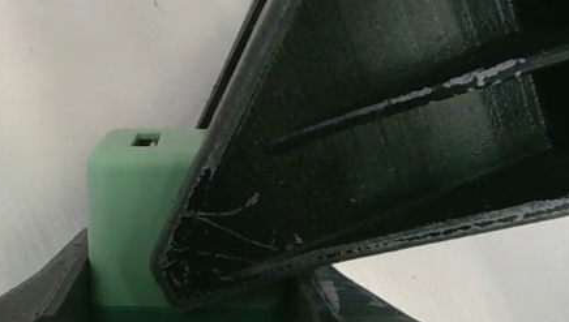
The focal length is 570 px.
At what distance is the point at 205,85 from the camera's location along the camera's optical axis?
0.26 m

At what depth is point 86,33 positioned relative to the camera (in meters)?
0.24

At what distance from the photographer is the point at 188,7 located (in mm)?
254

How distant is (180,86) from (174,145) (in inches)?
5.66

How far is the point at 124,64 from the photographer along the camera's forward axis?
9.50 inches

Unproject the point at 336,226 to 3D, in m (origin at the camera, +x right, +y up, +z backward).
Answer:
(0.009, -0.012, -0.105)

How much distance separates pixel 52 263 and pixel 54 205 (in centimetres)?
12.6

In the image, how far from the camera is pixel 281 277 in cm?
10.6

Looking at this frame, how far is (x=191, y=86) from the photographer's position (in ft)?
0.83

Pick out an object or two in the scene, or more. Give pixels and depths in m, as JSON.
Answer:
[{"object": "plug", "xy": [138, 206], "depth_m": 0.107}]

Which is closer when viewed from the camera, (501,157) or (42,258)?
(501,157)

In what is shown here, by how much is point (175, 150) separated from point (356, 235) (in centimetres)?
3.8

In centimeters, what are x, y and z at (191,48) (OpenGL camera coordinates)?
(-4.3, 5.1, -25.4)

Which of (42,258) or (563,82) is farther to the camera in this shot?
(42,258)

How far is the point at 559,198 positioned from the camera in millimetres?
95

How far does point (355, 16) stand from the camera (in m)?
0.09

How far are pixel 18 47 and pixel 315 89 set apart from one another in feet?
0.58

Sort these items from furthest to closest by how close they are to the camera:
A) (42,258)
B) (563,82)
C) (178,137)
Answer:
(42,258) → (178,137) → (563,82)
